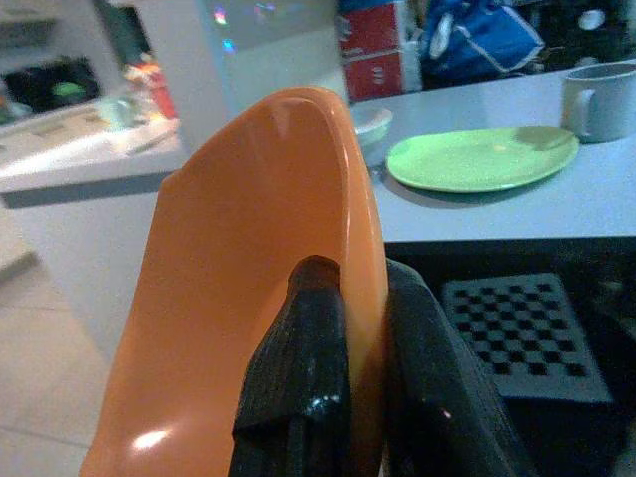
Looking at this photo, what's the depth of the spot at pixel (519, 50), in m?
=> Around 0.915m.
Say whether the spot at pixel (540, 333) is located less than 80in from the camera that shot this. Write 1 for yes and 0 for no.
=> 1
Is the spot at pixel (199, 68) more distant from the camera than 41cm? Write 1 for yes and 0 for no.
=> 1
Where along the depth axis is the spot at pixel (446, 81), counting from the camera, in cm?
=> The camera is 97.6cm from the spot at pixel (446, 81).
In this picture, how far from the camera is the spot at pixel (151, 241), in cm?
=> I'd estimate 22.1cm.
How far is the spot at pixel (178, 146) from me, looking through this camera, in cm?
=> The spot at pixel (178, 146) sits about 60.4cm away.
